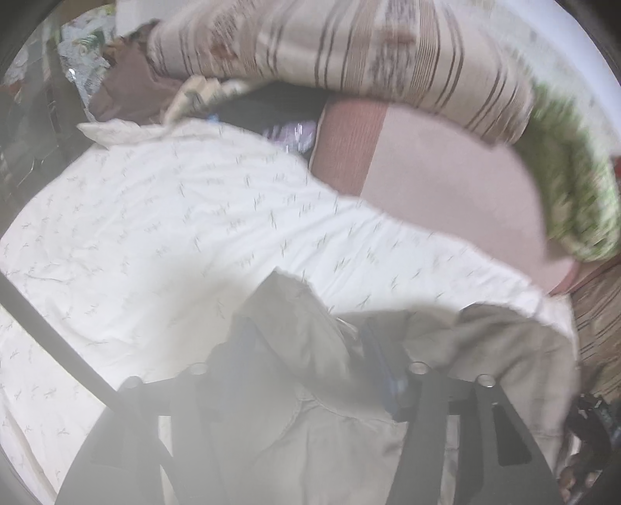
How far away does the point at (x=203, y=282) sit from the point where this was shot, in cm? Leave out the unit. 25.2
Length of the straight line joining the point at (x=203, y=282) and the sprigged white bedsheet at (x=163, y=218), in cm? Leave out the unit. 12.4
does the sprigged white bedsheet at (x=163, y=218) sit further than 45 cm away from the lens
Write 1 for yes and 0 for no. 0
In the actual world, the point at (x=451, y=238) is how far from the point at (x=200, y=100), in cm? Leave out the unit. 55.1
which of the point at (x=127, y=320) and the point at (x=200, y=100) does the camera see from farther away point at (x=200, y=100)
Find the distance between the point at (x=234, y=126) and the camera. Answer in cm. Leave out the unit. 40.4
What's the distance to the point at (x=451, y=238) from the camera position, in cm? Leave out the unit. 40.6
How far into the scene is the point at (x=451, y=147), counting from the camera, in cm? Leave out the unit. 33.6
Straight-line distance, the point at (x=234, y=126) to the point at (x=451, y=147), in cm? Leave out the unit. 41.3
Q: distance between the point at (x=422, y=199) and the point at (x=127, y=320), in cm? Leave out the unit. 47.6
